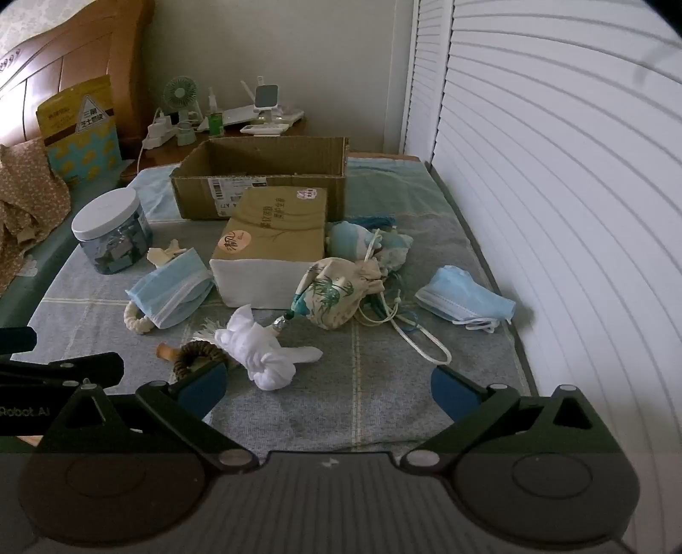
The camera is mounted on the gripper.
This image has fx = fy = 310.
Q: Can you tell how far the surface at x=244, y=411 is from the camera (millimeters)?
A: 220 mm
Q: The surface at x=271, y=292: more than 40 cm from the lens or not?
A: Nope
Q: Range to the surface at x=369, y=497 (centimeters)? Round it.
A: 4 cm
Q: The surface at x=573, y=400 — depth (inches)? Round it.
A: 3 in
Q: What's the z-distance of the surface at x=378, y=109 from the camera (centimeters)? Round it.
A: 95 cm
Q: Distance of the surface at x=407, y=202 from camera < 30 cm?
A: Nope
